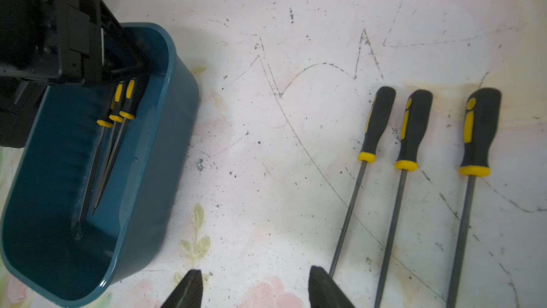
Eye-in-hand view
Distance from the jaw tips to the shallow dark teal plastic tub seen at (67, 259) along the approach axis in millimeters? Around 88 millimeters
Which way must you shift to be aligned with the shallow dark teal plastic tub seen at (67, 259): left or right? Left
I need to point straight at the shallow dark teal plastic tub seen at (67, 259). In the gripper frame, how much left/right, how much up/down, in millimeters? Left: 201 millimeters, down: 95 millimeters
